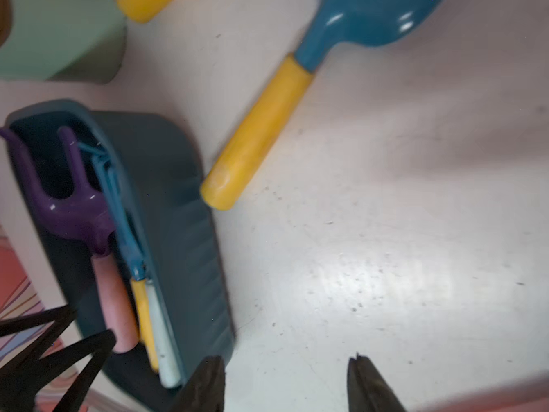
[request] How far left/right must the TCP travel to sit in line with the yellow handle at (245, 151)? I need it in cm. Round it. Format: JSON Positive means right.
[reply] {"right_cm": -3}
[request] How far forward of the tool tip is the yellow handle at (245, 151), along the tool axis? I need it in cm. Round it. Format: JSON
[reply] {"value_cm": 10}
